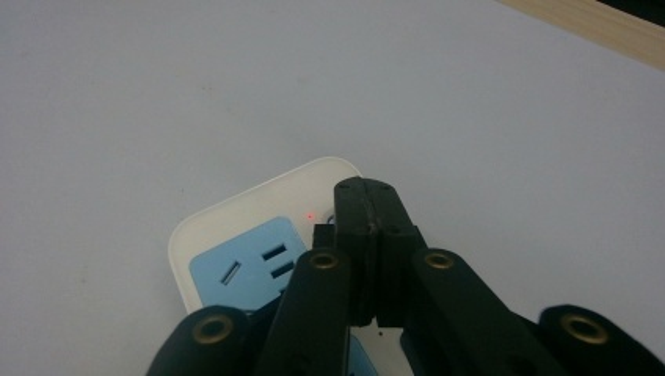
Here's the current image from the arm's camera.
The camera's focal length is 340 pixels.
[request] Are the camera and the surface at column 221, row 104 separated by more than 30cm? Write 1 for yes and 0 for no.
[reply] 0
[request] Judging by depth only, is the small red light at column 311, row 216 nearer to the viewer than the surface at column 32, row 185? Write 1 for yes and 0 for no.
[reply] 1
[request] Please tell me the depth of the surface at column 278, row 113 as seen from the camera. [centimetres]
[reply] 17.3cm
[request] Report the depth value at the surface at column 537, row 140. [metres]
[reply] 0.171m
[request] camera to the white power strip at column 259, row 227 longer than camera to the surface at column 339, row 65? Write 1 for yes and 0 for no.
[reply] 0
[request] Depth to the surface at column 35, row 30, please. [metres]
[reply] 0.197m
